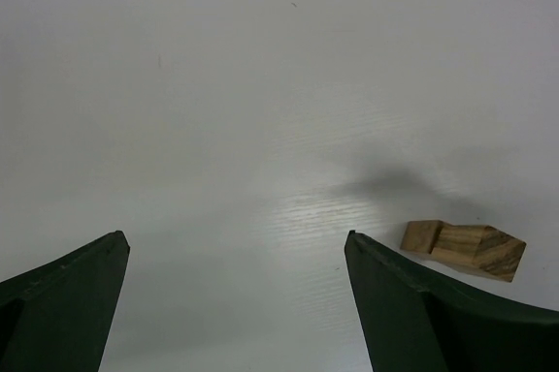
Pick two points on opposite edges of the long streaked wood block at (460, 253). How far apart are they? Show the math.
Actual span: about 3.2 cm
Endpoints: (457, 269), (467, 226)
Apparent span = sqrt((467 - 457)^2 + (269 - 226)^2) = 44 px
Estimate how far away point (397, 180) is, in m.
0.373
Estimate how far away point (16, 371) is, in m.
0.078
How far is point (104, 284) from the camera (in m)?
0.124
